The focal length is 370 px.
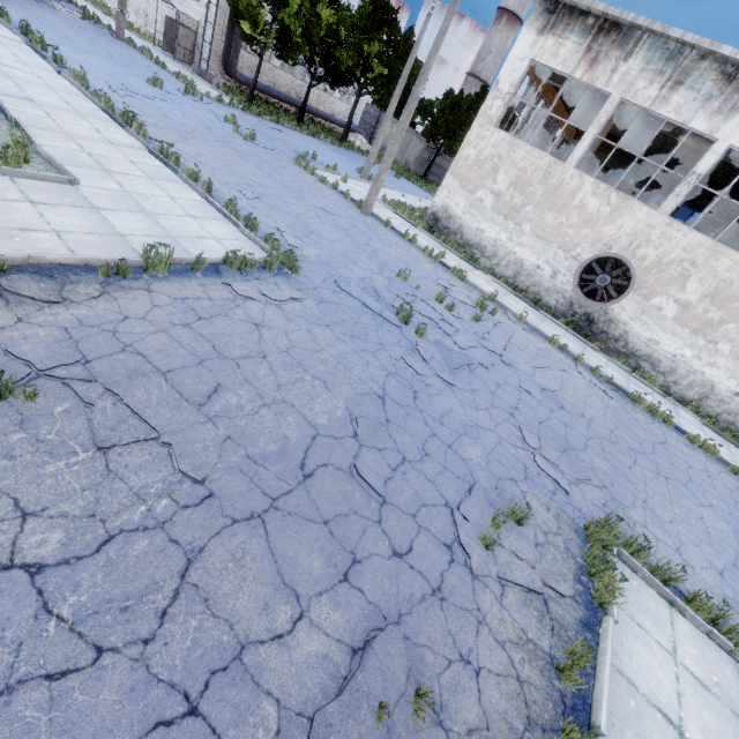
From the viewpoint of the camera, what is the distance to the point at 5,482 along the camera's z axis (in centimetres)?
327

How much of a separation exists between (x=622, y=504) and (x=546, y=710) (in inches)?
197

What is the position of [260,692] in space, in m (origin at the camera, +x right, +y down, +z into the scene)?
(-0.87, 2.57, 2.94)

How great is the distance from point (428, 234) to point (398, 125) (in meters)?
5.50

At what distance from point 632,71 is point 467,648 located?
19.3 m

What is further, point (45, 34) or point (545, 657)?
point (45, 34)

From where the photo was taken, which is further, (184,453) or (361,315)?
(361,315)

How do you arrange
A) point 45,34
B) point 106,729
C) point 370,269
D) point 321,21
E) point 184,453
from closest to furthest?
point 106,729 → point 184,453 → point 370,269 → point 45,34 → point 321,21

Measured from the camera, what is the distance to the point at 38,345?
4402 mm

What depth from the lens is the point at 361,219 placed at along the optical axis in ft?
51.8

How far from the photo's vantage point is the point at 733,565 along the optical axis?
752 centimetres

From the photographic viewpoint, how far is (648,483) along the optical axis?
28.4 ft

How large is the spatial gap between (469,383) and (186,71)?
3206 cm

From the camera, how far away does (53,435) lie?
3.74 metres

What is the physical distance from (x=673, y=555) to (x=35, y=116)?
17477mm

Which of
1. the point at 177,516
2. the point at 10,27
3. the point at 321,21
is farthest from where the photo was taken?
the point at 321,21

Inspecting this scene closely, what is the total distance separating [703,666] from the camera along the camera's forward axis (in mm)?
5133

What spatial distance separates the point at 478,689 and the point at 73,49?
26244mm

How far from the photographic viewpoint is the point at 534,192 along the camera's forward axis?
16.6 meters

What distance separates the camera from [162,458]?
4.04 m

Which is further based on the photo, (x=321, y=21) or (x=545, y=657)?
(x=321, y=21)

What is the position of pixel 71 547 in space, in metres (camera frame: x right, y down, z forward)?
(-2.52, 1.51, 3.12)

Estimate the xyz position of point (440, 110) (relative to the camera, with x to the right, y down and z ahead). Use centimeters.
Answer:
(648, -2366, 3372)
